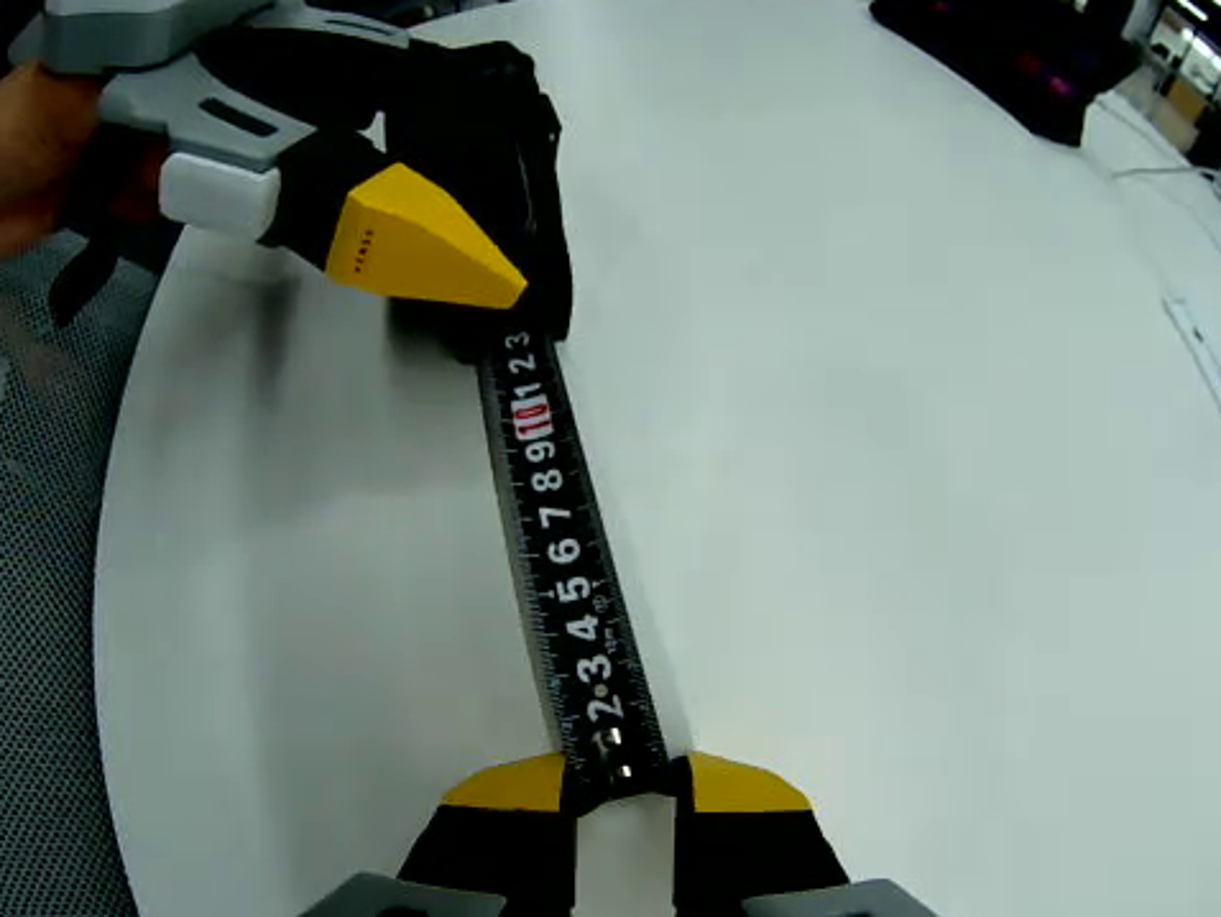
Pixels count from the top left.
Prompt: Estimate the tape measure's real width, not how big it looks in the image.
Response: 2.2 cm

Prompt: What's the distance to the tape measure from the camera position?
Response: 11.2 cm

